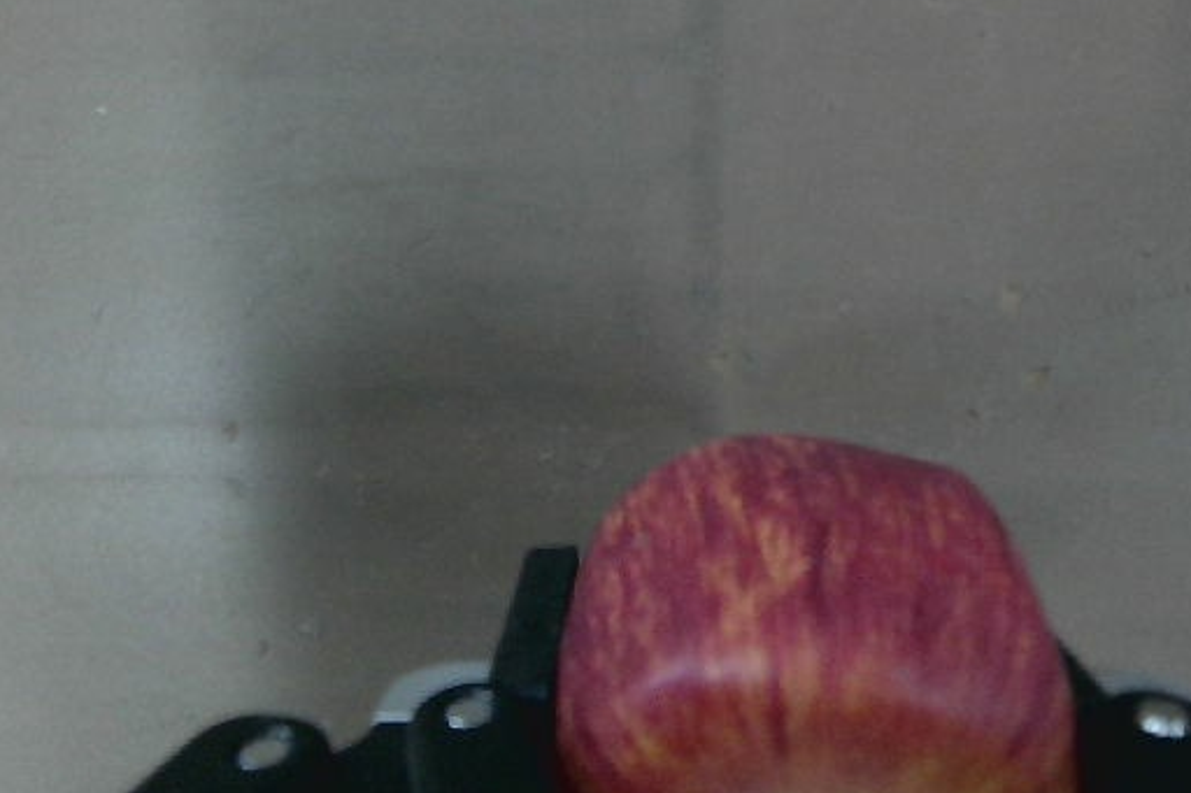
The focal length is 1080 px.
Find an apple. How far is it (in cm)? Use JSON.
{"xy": [806, 633], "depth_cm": 11.0}
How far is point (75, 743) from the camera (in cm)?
19.9
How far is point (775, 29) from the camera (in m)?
0.18
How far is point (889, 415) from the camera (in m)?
0.18
